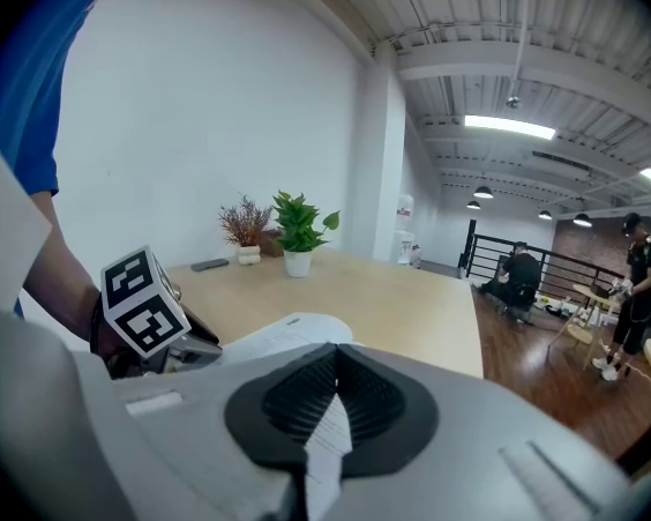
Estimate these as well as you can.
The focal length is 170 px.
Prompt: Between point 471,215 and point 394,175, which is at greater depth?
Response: point 471,215

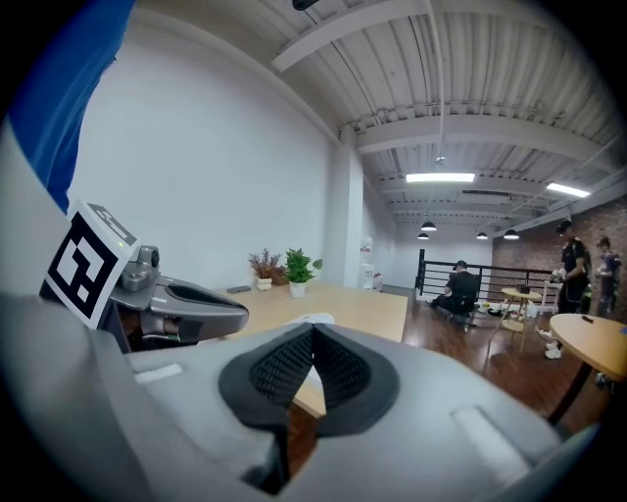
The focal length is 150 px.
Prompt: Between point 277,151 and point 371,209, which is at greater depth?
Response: point 371,209

